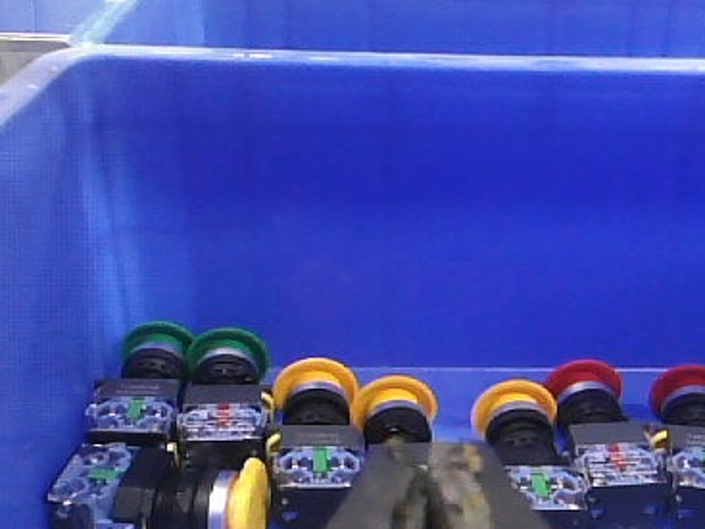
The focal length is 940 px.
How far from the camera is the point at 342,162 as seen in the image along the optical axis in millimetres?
431

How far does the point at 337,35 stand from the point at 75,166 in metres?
0.368

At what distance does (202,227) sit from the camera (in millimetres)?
446

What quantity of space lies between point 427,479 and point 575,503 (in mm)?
273

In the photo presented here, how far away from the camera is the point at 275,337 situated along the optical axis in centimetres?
47.1

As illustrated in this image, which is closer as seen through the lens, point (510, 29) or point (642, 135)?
point (642, 135)

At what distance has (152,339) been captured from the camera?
447 mm

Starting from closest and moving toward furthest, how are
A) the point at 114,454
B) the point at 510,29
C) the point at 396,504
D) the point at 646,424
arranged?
the point at 396,504 < the point at 114,454 < the point at 646,424 < the point at 510,29

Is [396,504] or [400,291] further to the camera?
[400,291]

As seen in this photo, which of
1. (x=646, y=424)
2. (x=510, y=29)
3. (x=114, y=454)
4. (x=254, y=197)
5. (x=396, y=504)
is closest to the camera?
(x=396, y=504)

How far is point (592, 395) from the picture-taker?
1.351ft

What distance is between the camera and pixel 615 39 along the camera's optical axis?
2.392ft

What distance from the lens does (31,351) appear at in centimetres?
35.2

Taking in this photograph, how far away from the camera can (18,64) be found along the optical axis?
1.037m

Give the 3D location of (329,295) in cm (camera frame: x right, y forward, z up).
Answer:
(-1.1, 46.1, -1.5)

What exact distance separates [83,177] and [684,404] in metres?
0.280

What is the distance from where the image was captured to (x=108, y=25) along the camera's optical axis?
483 millimetres

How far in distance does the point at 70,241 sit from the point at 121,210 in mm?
45

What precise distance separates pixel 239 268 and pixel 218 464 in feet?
0.342

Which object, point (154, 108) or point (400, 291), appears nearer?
point (154, 108)

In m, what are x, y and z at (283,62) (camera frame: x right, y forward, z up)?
(-0.029, 0.413, 0.087)

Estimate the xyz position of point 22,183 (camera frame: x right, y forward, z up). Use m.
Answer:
(-0.117, 0.347, 0.028)

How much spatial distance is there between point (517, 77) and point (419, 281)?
0.108 metres
